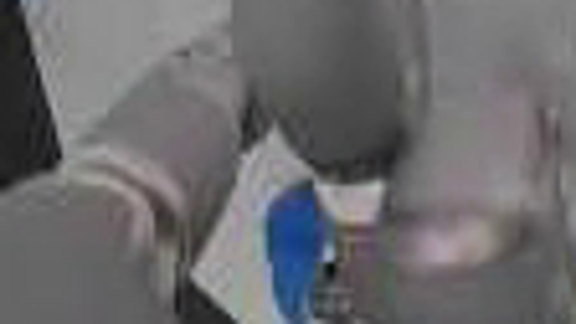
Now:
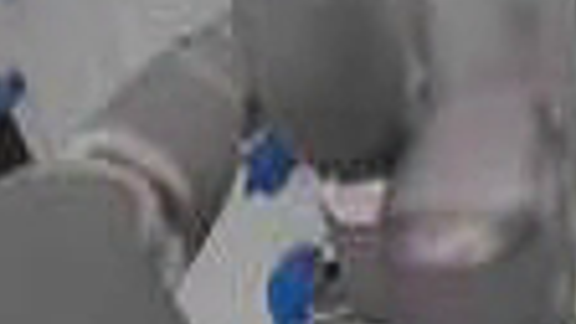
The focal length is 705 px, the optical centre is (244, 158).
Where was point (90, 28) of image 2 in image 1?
out of view
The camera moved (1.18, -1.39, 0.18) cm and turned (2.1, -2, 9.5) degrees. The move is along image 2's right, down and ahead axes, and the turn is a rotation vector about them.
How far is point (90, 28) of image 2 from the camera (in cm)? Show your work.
Same point in image 1: out of view, so can't triangulate
Depth ≈ 23.9 cm
